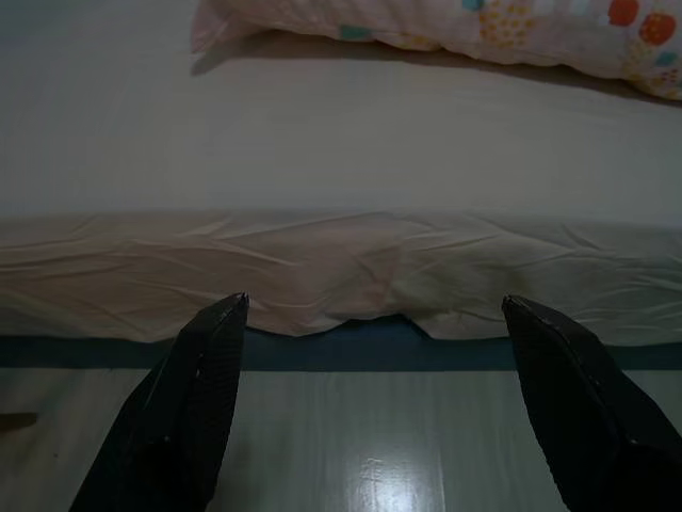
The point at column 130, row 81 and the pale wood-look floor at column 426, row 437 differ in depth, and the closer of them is the point at column 130, row 81.
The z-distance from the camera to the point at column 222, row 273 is 43.3 centimetres.
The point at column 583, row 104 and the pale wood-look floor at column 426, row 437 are 52.9 centimetres apart.
